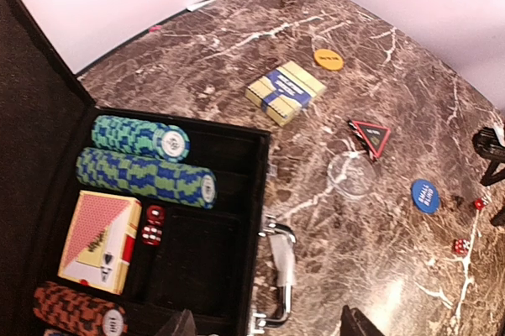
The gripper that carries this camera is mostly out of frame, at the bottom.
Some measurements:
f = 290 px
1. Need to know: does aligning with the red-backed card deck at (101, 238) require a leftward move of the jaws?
yes
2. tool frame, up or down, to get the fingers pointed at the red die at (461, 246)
down
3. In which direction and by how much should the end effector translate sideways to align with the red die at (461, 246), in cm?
right 26.6 centimeters
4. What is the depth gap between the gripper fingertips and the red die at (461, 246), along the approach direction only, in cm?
18.6 centimeters
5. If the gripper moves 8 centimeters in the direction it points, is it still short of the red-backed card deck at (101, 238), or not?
yes
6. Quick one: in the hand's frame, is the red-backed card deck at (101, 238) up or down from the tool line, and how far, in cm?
down 6.4 centimeters
